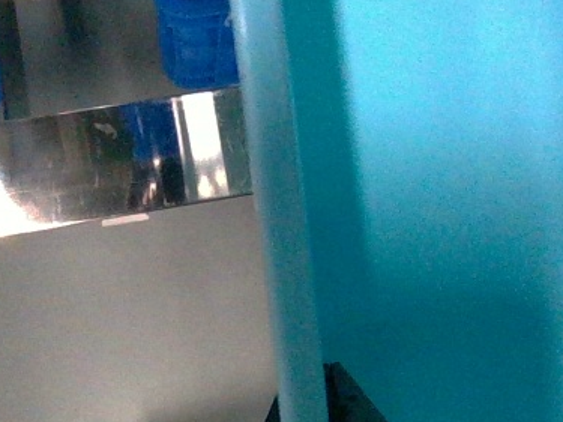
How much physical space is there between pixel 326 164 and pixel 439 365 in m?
0.060

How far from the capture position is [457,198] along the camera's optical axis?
160 mm

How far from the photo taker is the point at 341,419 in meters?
0.081

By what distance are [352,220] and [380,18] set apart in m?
0.051

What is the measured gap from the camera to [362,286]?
15.6cm

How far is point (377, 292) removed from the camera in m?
0.156

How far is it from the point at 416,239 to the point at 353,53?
0.164ft

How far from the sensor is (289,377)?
6.9 cm

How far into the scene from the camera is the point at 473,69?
16.2 cm

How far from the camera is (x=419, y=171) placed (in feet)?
0.521

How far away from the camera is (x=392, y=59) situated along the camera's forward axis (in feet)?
0.517

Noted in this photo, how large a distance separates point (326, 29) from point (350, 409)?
102 mm

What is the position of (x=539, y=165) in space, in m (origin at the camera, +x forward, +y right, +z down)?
(0.165, 0.068, -0.012)

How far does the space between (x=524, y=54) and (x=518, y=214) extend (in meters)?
0.042

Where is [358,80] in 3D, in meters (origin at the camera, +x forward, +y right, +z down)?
(0.156, 0.019, -0.033)

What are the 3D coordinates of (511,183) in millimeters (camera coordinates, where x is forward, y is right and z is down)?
(163, 60, -7)

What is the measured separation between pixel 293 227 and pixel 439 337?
0.339ft

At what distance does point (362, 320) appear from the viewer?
155 mm
